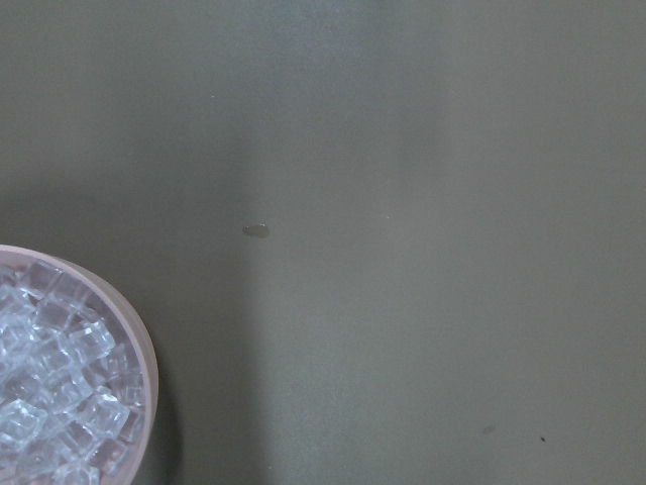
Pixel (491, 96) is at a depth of 38.9 centimetres.
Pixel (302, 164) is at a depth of 38.6 centimetres.
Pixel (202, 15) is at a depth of 38.3 centimetres.
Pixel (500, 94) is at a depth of 38.9 centimetres.
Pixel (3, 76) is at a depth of 37.9 centimetres.
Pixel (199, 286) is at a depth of 38.5 centimetres.
